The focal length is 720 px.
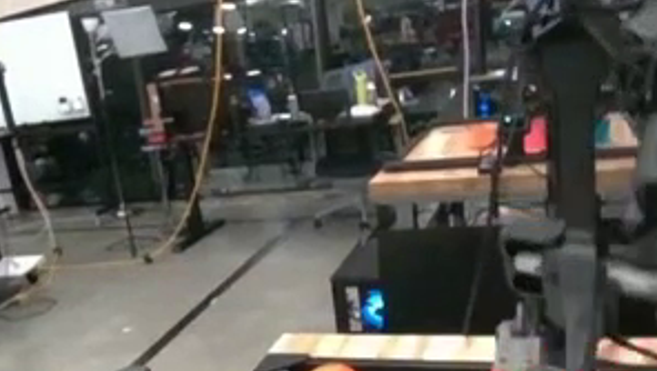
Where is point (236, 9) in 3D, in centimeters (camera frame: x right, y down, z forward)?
(-62.3, -114.7, 490.4)

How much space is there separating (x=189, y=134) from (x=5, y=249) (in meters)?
1.571

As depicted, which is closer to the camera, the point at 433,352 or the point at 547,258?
the point at 547,258

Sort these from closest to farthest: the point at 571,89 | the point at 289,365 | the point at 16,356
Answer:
1. the point at 571,89
2. the point at 289,365
3. the point at 16,356

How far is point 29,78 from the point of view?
4824mm

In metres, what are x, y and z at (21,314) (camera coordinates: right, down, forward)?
(-1.668, 0.692, 3.718)

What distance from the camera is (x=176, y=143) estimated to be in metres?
4.484

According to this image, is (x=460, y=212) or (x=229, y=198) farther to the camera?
(x=229, y=198)

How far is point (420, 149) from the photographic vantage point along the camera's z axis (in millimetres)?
2530

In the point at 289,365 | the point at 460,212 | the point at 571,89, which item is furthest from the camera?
the point at 460,212

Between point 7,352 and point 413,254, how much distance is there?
2.224m

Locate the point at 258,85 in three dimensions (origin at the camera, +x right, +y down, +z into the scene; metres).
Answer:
(-0.446, -0.610, 4.573)

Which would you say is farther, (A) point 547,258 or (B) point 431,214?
(B) point 431,214

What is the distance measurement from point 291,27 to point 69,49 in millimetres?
1469

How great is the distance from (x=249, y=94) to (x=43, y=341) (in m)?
2.001

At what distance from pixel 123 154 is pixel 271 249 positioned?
1394mm

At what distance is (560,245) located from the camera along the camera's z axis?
399 millimetres

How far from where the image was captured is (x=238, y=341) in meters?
3.064

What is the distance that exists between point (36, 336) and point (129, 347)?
2.045ft

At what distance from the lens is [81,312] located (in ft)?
11.981

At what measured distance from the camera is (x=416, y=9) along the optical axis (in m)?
4.799

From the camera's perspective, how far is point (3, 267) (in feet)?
13.354

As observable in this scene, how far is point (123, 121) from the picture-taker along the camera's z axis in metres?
4.923
